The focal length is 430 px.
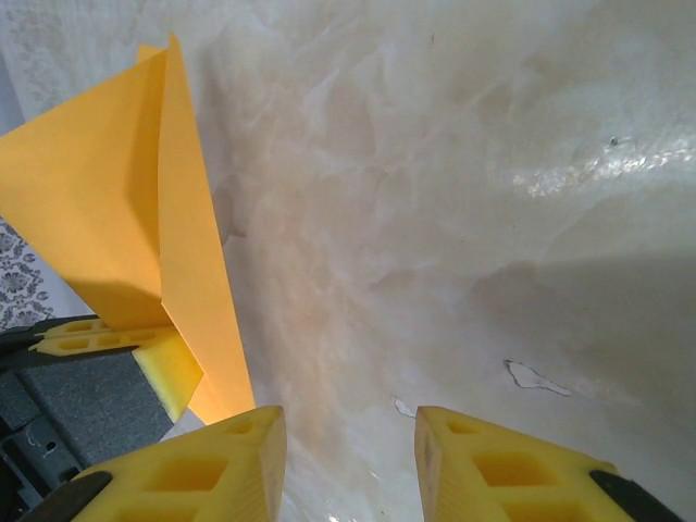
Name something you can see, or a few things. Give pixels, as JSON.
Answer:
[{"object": "plane", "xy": [120, 196]}]

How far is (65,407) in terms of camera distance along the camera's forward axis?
14.6cm

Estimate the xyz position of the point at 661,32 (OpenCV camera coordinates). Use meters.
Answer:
(0.053, -0.040, 0.072)

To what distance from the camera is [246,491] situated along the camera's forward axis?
0.06 m

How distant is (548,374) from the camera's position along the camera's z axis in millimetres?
105

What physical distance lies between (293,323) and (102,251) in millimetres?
80

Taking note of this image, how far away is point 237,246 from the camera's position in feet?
0.69

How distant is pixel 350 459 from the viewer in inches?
7.27

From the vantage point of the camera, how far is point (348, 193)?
0.14 m

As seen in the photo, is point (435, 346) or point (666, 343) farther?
point (435, 346)

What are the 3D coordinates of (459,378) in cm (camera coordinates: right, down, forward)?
(3.3, 3.4, 12.6)

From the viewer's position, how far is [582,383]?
0.10 metres

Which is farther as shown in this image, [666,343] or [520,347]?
[520,347]

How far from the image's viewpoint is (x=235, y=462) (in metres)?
0.07

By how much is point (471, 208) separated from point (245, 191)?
11.4 centimetres

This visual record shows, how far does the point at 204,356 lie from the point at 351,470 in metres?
0.08

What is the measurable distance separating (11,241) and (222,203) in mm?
592

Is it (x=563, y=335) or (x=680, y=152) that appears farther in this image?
(x=563, y=335)
